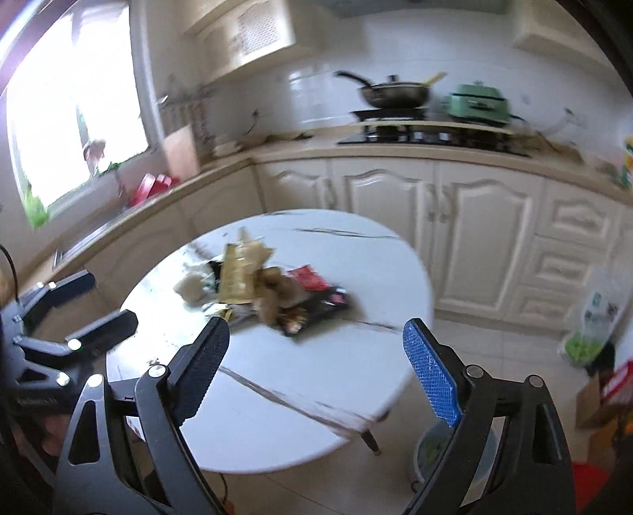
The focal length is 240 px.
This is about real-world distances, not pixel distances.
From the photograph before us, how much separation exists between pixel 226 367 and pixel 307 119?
1.387m

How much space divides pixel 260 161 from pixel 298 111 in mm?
560

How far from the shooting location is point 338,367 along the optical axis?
8.44 inches

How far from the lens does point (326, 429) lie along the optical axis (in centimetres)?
16.3

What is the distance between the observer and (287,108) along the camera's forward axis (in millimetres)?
1286

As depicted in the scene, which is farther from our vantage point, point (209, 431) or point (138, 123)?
point (138, 123)

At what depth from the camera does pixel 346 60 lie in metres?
0.961

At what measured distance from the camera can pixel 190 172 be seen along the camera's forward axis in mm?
915

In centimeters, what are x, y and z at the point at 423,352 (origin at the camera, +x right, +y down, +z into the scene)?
(4.2, 3.7, 8.3)

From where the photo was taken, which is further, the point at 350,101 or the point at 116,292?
the point at 350,101

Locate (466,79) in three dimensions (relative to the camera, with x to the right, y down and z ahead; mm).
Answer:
(694, -805, 735)

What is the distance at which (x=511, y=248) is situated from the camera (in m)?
0.633

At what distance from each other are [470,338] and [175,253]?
1108 millimetres

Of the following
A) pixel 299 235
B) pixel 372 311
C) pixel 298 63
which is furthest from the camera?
pixel 298 63

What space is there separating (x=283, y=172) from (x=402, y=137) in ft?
1.606

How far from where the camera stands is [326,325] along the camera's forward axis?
26.4 centimetres

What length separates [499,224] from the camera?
620mm
